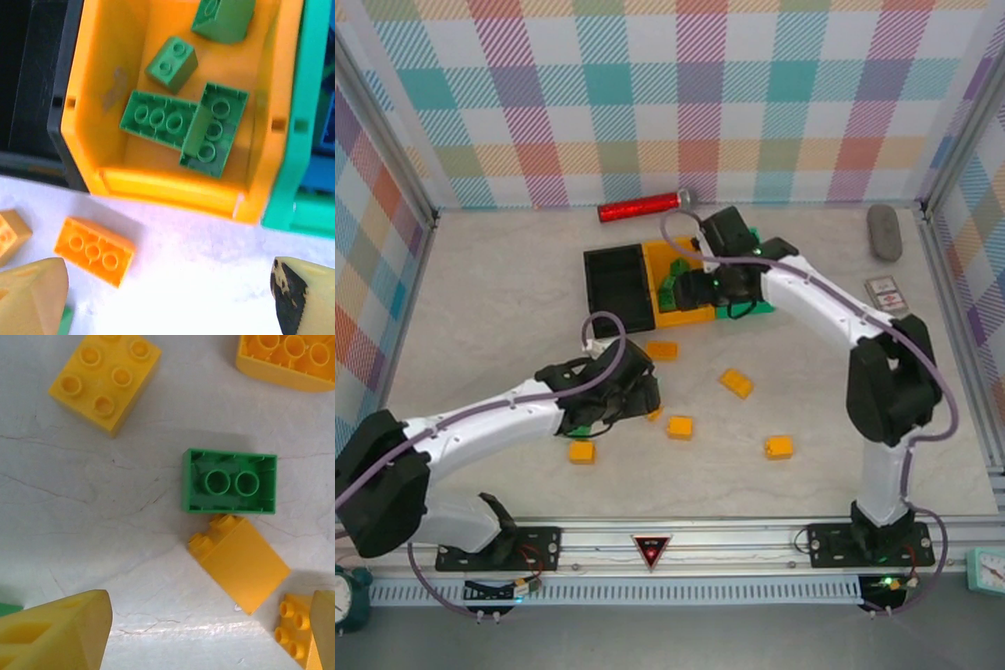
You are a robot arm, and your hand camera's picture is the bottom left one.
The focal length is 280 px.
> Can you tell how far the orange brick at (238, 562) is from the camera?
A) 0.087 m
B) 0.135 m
B)
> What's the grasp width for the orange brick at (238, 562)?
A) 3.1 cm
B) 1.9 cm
A)
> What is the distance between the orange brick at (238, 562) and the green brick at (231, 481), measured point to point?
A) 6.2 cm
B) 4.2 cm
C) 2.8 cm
B)
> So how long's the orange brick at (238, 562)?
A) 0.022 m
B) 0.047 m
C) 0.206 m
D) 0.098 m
B)
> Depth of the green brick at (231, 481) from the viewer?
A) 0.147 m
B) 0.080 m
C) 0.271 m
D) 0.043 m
A)
